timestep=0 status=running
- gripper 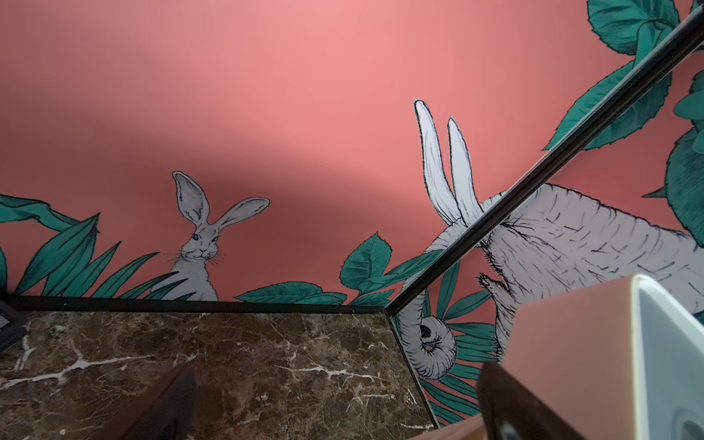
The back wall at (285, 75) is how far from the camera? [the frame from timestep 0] 39.8 centimeters.
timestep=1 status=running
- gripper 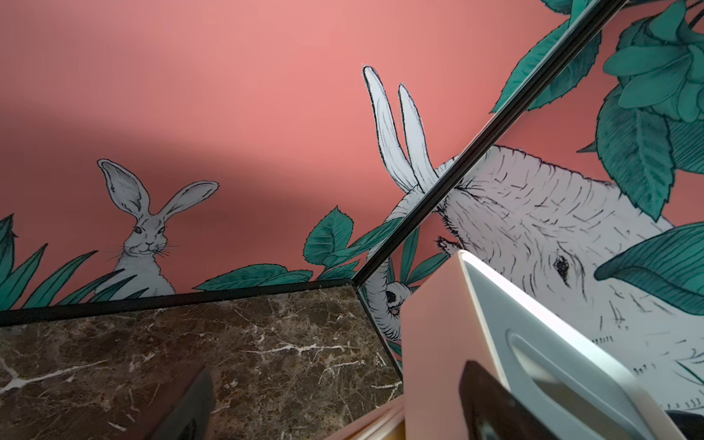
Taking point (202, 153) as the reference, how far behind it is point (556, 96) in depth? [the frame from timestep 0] 20.2 centimeters.
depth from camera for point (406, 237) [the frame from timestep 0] 77.7 centimeters.
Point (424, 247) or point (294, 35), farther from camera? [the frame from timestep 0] Point (424, 247).
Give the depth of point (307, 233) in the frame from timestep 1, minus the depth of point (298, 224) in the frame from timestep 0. 11.1 centimeters.
